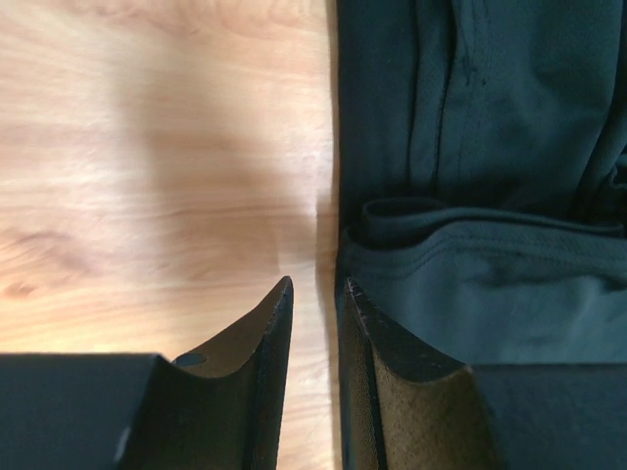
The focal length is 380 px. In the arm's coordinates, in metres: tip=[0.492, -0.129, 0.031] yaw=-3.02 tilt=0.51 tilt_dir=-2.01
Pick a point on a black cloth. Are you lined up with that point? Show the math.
Black cloth: pixel (484, 107)
Going straight down, the gripper lands at: (307, 270)
Gap right in the image ≈ 0.064 m
Gap up in the image ≈ 0.067 m
Image right, in the arm's axes = (cos(yaw), sin(yaw)) = (cos(-3.02), sin(-3.02)) = (-0.993, -0.121)
Image up, in the arm's axes = (-sin(yaw), cos(yaw)) = (0.121, -0.993)
Move = gap right * image right + gap up * image up = 0.064 * (-0.993, -0.121) + 0.067 * (0.121, -0.993) = (-0.055, -0.074) m
Target = tip + move = (0.492, -0.129) + (-0.055, -0.074) = (0.437, -0.203) m
Length of the move = sqrt((-0.055)^2 + (-0.074)^2) = 0.092 m
Lined up (within 0.02 m)? 0.092 >= 0.02, so no
